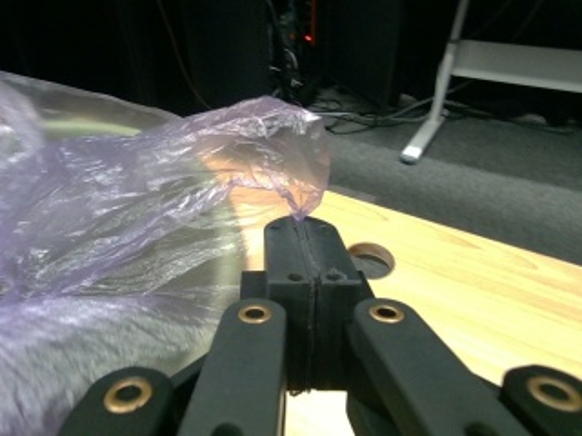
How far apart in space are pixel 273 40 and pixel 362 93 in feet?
1.592

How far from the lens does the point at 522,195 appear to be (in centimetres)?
153.2

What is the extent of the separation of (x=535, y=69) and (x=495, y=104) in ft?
1.009

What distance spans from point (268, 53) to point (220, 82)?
220mm

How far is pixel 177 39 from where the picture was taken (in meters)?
1.429

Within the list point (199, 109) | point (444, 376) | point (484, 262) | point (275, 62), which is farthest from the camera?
point (275, 62)

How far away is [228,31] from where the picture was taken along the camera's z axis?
4.762 ft

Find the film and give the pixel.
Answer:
(151, 191)

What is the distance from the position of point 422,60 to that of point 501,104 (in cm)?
44.3

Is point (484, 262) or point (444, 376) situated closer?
point (444, 376)

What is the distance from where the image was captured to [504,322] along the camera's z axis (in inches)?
13.45

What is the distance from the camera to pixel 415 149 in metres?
1.723

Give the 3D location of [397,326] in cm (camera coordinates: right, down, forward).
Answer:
(1.8, 1.8, 6.8)

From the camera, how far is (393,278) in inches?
14.82

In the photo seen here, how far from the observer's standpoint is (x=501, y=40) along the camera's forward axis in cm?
174.0

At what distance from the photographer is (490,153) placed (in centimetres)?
174.8

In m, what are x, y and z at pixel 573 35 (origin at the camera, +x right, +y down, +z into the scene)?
(1.112, -0.722, 1.639)

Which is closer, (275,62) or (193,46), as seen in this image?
(193,46)
